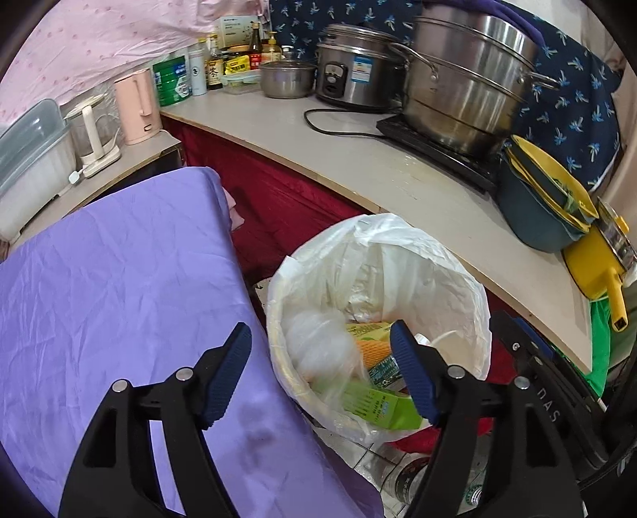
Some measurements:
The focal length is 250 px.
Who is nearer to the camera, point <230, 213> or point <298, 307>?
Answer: point <298, 307>
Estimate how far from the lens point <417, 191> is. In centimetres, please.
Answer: approx. 37.1 centimeters
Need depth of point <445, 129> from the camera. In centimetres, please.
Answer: approx. 38.5 centimeters
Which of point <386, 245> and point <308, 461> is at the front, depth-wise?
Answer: point <308, 461>
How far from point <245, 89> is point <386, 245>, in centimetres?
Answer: approx. 74.3 centimeters
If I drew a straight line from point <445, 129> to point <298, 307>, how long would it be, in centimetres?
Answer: approx. 42.2 centimeters
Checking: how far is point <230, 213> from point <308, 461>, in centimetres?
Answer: approx. 51.7 centimeters
